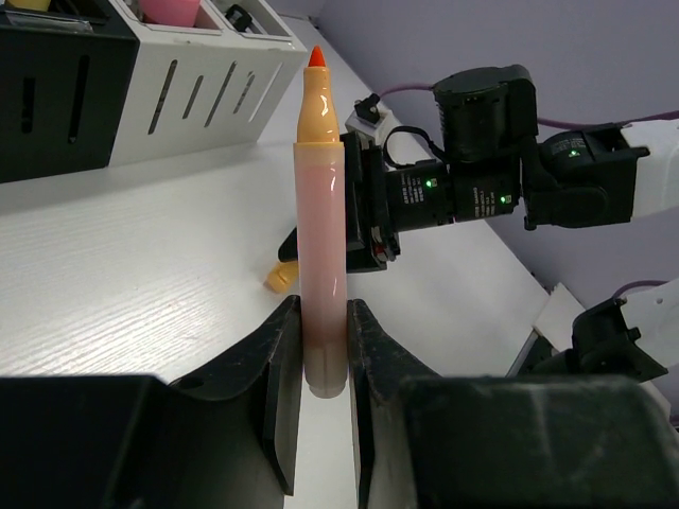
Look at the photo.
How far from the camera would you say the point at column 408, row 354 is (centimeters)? about 9.1cm
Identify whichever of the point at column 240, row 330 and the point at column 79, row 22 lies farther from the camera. the point at column 240, row 330
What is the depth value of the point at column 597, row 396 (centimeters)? about 3.4cm
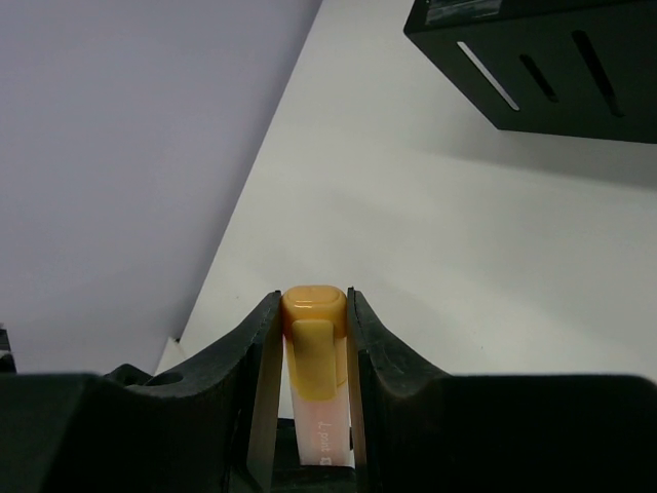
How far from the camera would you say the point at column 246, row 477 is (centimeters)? about 7.7cm
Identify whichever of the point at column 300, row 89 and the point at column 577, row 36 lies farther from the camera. the point at column 300, row 89
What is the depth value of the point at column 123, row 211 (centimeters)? about 53.6cm
